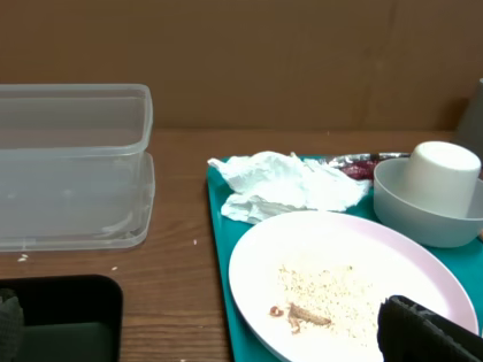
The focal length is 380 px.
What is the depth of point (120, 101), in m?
0.47
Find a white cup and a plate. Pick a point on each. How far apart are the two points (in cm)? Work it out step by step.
White cup: at (443, 167), depth ≈ 34.3 cm
Plate: at (328, 238), depth ≈ 35.6 cm
Gap in the image plane ≈ 12.3 cm
Depth gap = 35.6 − 34.3 = 1.3 cm
Distance = √(gap in the image plane² + depth gap²) = √(12.3² + 1.3²) = 12.4 cm
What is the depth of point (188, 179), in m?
0.47
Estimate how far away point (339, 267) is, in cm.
32.6
